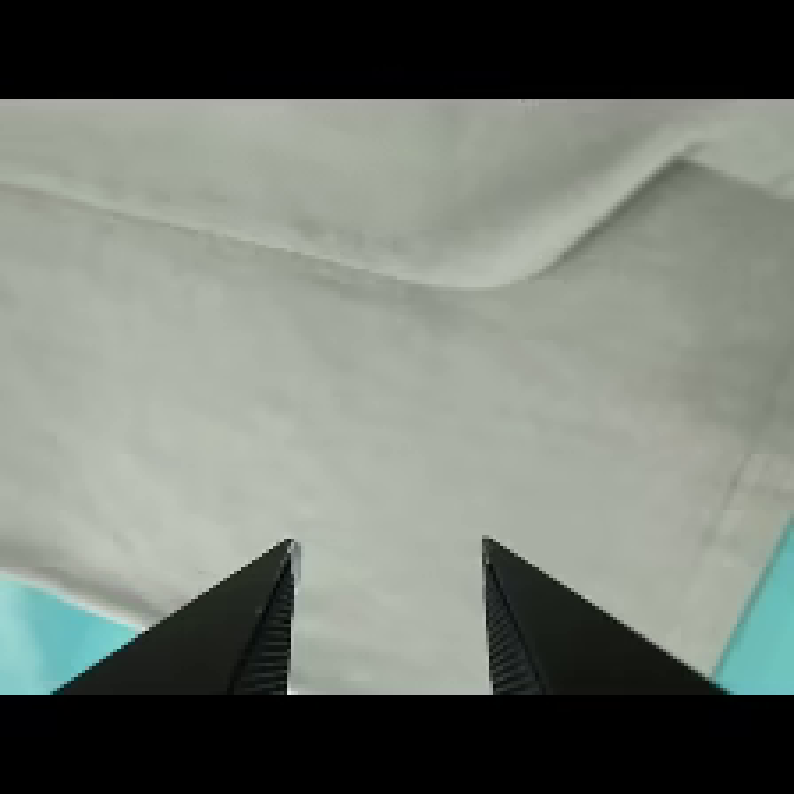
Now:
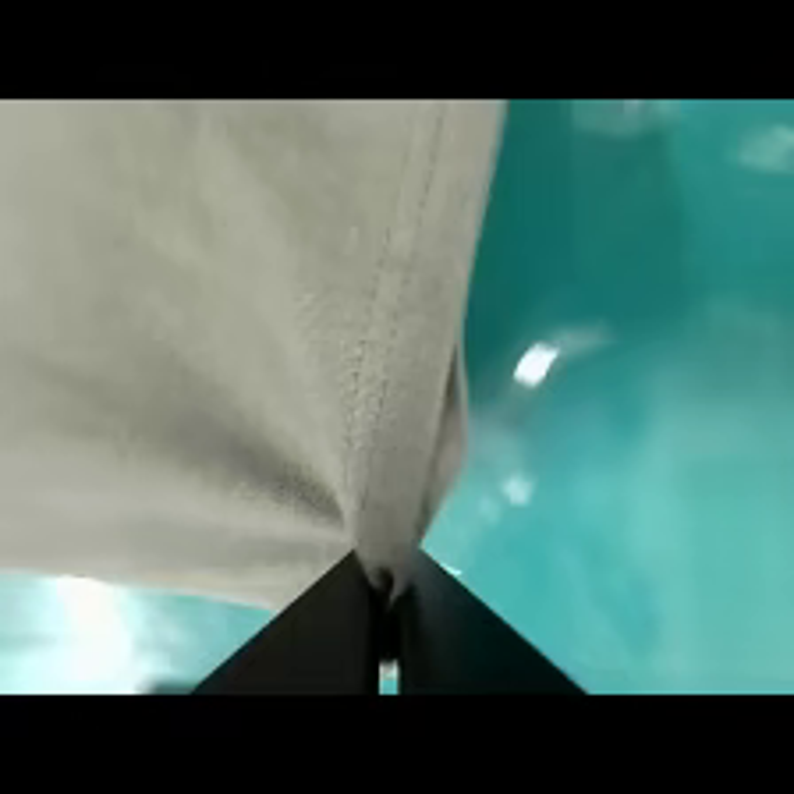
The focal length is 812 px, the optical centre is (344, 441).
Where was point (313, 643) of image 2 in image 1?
on the gripper
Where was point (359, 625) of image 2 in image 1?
on the gripper
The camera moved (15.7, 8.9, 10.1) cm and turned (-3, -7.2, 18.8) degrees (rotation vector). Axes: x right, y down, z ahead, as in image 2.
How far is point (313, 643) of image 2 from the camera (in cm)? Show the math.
Same point in image 1: it moves with the camera, so can't triangulate
Depth: about 11.7 cm
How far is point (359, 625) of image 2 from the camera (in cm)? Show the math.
Same point in image 1: it moves with the camera, so can't triangulate
Depth: about 12.7 cm
